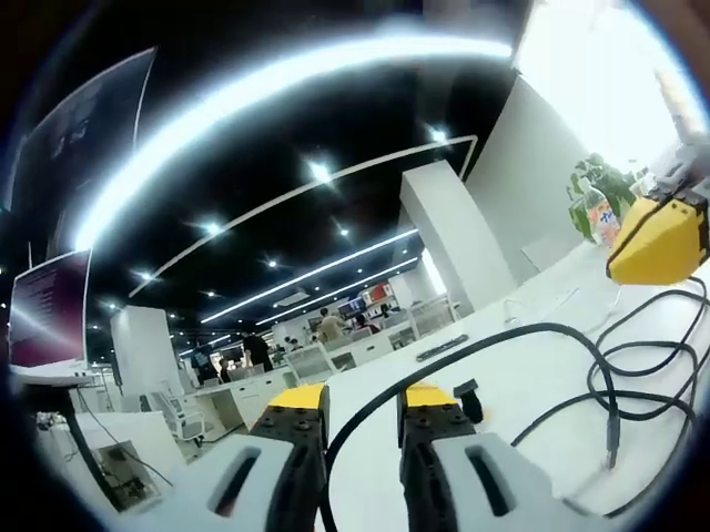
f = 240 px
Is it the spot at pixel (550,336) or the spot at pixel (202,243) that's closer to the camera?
the spot at pixel (550,336)
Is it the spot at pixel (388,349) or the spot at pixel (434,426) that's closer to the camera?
the spot at pixel (434,426)
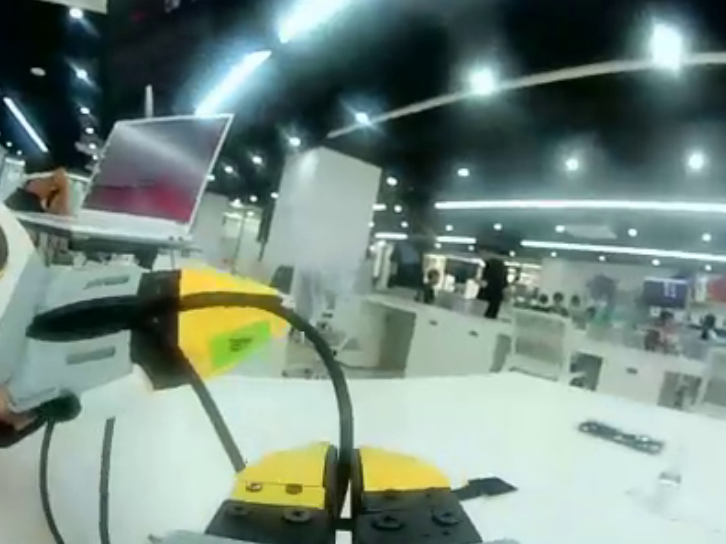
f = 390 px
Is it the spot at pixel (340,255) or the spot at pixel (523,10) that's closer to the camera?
the spot at pixel (523,10)
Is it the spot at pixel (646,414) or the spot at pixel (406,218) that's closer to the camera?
the spot at pixel (646,414)
